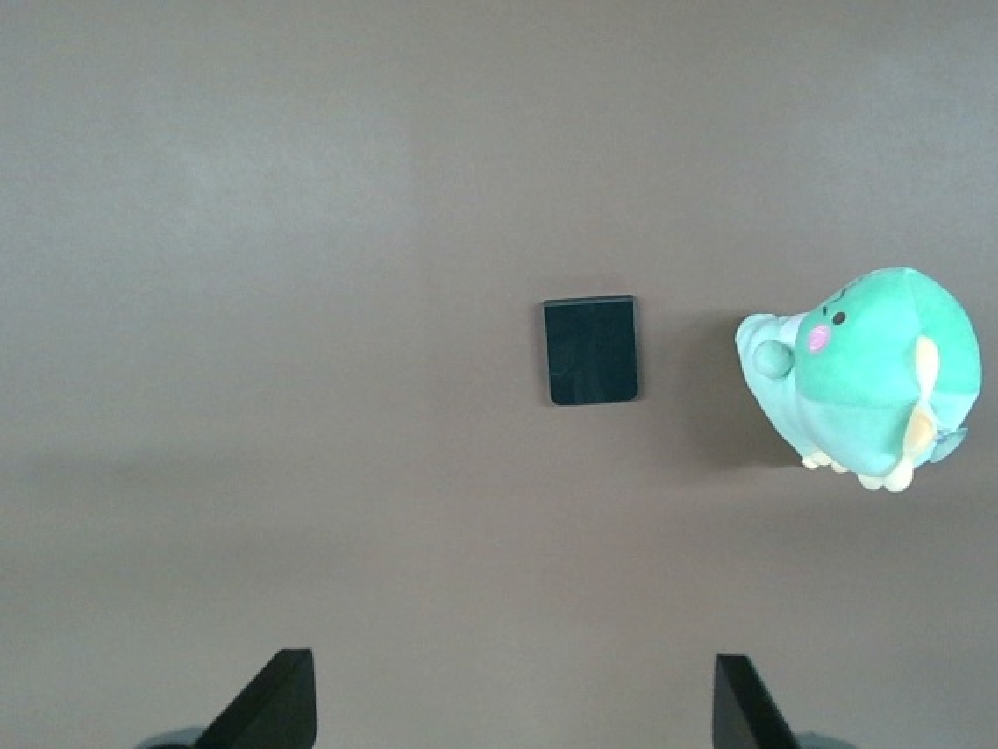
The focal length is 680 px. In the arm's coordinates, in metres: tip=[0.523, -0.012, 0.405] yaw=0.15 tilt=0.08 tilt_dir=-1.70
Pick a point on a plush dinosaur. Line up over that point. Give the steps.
Plush dinosaur: pixel (867, 381)
Going straight down, the gripper lands at: (558, 401)
Error right in the picture ≈ 0.178 m
Error up in the picture ≈ 0.037 m
Picture right, in the arm's axes = (cos(yaw), sin(yaw)) = (cos(0.15), sin(0.15)) = (0.989, 0.149)
Picture up, in the arm's axes = (-sin(yaw), cos(yaw)) = (-0.149, 0.989)
Move = error right × picture right + error up × picture up = 0.178 × (0.989, 0.149) + 0.037 × (-0.149, 0.989) = (0.171, 0.063) m
Goal = tip + move = (0.523, -0.012) + (0.171, 0.063) = (0.694, 0.051) m
Length of the move = √(0.171² + 0.063²) = 0.182 m
Lined up already (within 0.02 m)? 0.182 ≥ 0.02, so no
